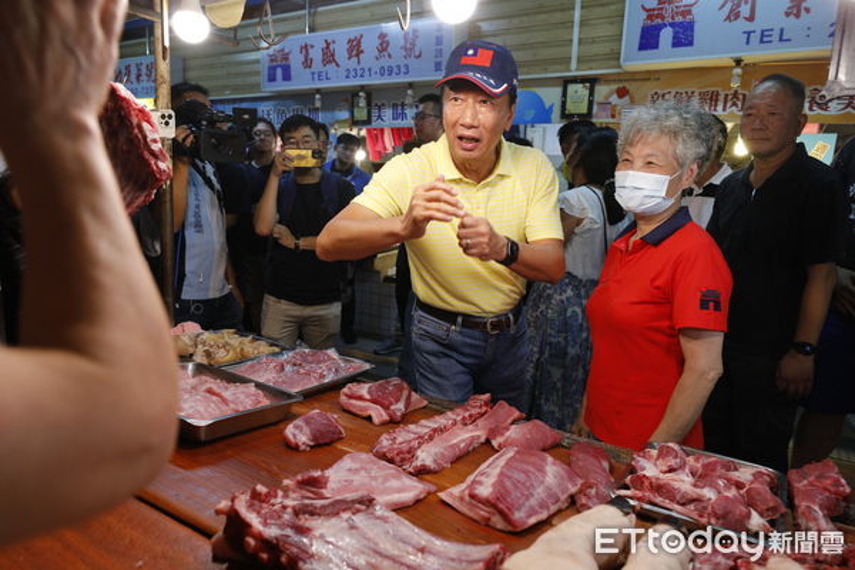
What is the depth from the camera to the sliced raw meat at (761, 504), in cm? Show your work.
Edges: (748, 485), (780, 517)
Physical size parallel to the image plane: about 14.3 cm
Size in pixels = sqrt((780 - 748)^2 + (517 - 485)^2) = 45 px
Focal length: about 570 px
Distance = focal length * physical size / size in pixels = 570 * 14.3 / 45 = 181.1 cm
